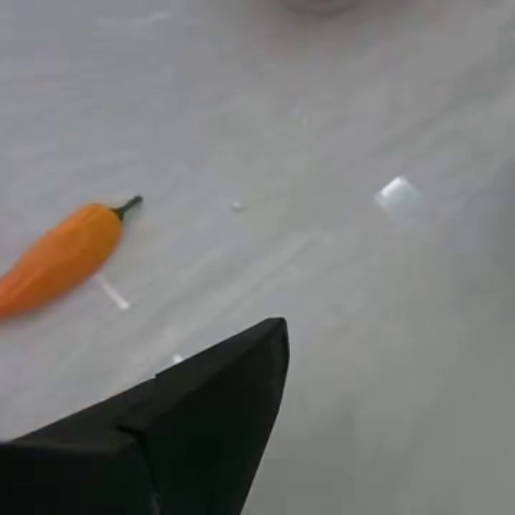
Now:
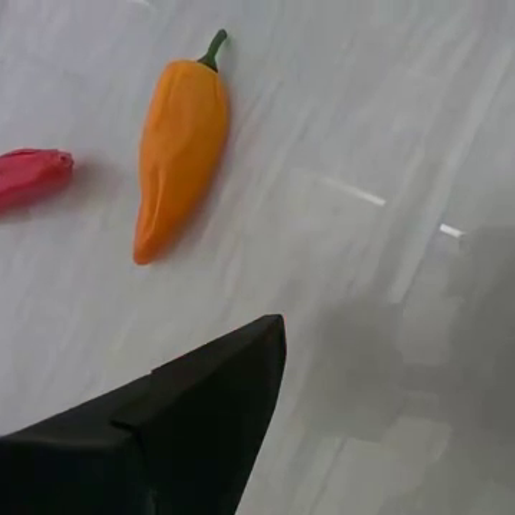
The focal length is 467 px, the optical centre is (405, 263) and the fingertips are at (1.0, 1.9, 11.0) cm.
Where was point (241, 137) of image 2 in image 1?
[110, 271]
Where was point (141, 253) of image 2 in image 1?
out of view
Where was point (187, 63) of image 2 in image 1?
[105, 208]
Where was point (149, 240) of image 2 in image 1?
out of view
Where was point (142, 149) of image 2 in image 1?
[34, 247]
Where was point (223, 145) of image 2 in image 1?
[92, 269]
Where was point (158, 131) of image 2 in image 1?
[56, 241]
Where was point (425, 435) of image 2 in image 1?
out of view
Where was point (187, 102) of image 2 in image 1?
[88, 232]
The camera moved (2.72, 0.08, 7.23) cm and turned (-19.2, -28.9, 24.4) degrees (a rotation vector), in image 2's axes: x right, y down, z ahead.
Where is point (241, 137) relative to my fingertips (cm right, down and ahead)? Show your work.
In image 1: (110, 271)
Lens distortion: small
Without the rotation = (110, 271) rotated by (19.2, 28.9, -24.4) degrees = (364, 183)
Parallax in x = 364 − 241 = 123 px
Pixels from centre = 364 − 405 = -41 px
Depth = (focal length × move right − pixels from centre × move ahead) / parallax = (467 × 2.72 − (-41) × 7.23) / 123 = (1270.24 − (-296.43)) / 123 = 1566.67 / 123 = 12.7 cm
Right of the camera = (x − centre x) × depth / focal length = (241 − 405) × 12.7 / 467 = -4.5 cm
Down from the camera = (y − centre y) × depth / focal length = (137 − 263) × 12.7 / 467 = -3.4 cm
Offset = (right, down, depth) − fingertips = (-4.5, -3.4, 12.7) − (1.0, 1.9, 11.0) = (-5.5, -5.3, 1.7) cm
Between the fingers? no
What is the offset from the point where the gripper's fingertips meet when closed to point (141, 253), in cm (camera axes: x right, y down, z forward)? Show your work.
In image 1: out of view, so can't triangulate
Depth by eye ≈ 12.6 cm
Right of the camera = (x − centre x) × depth / focal length = (141 − 405) × 12.6 / 467 = -7.1 cm
Down from the camera = (y − centre y) × depth / focal length = (253 − 263) × 12.6 / 467 = -0.3 cm
Offset = (right, down, depth) − fingertips = (-7.1, -0.3, 12.6) − (1.0, 1.9, 11.0) = (-8.1, -2.2, 1.6) cm
Between the fingers? no
